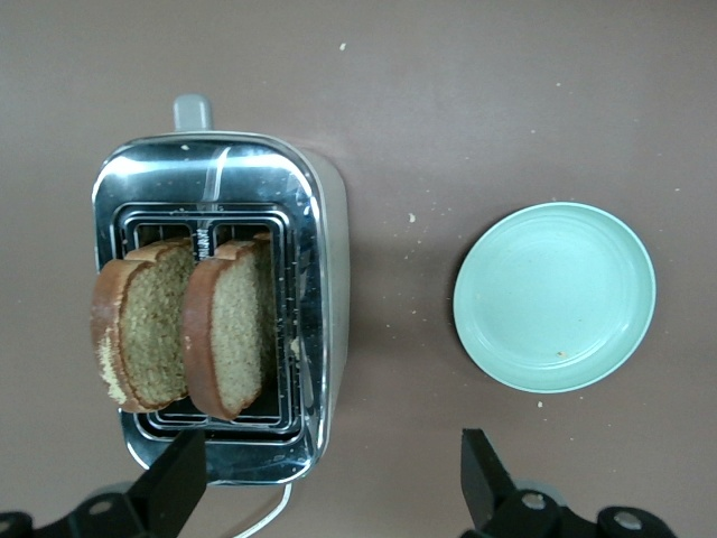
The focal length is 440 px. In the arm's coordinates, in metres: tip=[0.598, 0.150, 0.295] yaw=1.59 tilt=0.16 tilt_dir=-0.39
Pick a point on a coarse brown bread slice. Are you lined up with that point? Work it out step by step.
Coarse brown bread slice: at (138, 297)
Where the gripper would land: (370, 265)
Offset right in the image ~ -0.126 m
Offset up in the image ~ 0.027 m, after correcting for the viewing angle (in raw pixels, the point is below the landing spot)
Image right, in the arm's axes = (cos(yaw), sin(yaw)) = (cos(1.59), sin(1.59)) = (-0.019, 1.000)
Image up, in the arm's axes = (-sin(yaw), cos(yaw)) = (-1.000, -0.019)
Move = offset right * image right + offset up * image up = -0.126 * (-0.019, 1.000) + 0.027 * (-1.000, -0.019) = (-0.025, -0.127) m
Target = tip + move = (0.598, 0.150) + (-0.025, -0.127) = (0.573, 0.023) m
Distance to move = sqrt((-0.025)**2 + (-0.127)**2) = 0.129 m
Lined up (within 0.02 m)? 0.129 >= 0.02, so no
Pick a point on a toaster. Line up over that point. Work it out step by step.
Toaster: at (213, 187)
Where the gripper would land: (370, 265)
Offset right in the image ~ -0.086 m
Offset up in the image ~ 0.090 m
Image right, in the arm's axes = (cos(yaw), sin(yaw)) = (cos(1.59), sin(1.59)) = (-0.019, 1.000)
Image up, in the arm's axes = (-sin(yaw), cos(yaw)) = (-1.000, -0.019)
Move = offset right * image right + offset up * image up = -0.086 * (-0.019, 1.000) + 0.090 * (-1.000, -0.019) = (-0.088, -0.088) m
Target = tip + move = (0.598, 0.150) + (-0.088, -0.088) = (0.510, 0.062) m
Distance to move = sqrt((-0.088)**2 + (-0.088)**2) = 0.124 m
Lined up before moving (within 0.02 m)? 0.124 >= 0.02, so no
